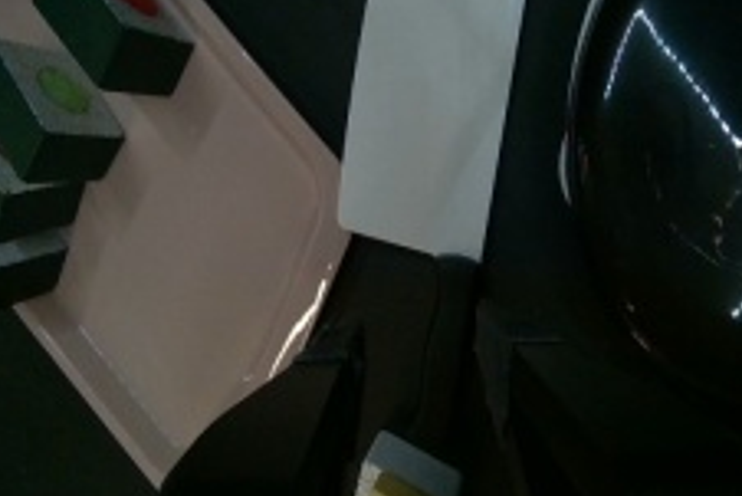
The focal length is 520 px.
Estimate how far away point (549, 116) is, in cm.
17.3
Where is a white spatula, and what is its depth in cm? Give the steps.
Location: (431, 54)
Endpoints: (361, 32), (513, 58)
Size in pixels = √((513 - 361)² + (58 - 32)²) = 154 px
Actual size ≈ 5.4 cm
Depth = focal length × actual size / size in pixels = 520 × 5.4 / 154 = 18.2 cm
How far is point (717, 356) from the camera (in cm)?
16.0
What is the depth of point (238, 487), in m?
0.07
